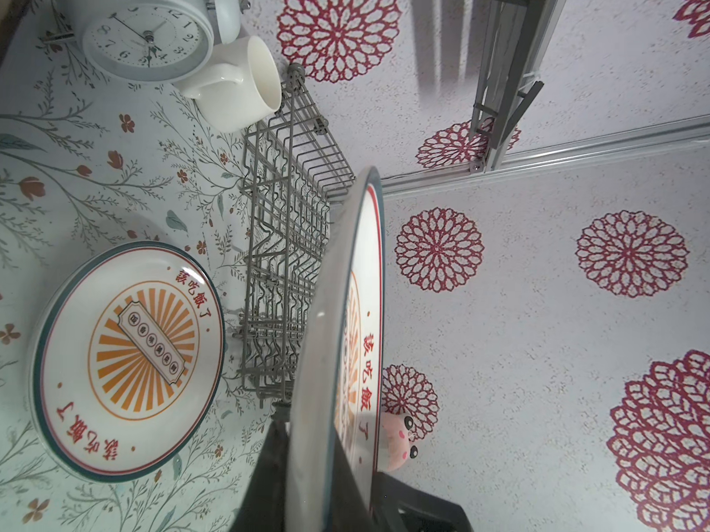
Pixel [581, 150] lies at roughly 71.2 centimeters from the camera.
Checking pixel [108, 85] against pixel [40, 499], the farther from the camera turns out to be pixel [108, 85].
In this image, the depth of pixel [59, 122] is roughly 19.2 centimeters.
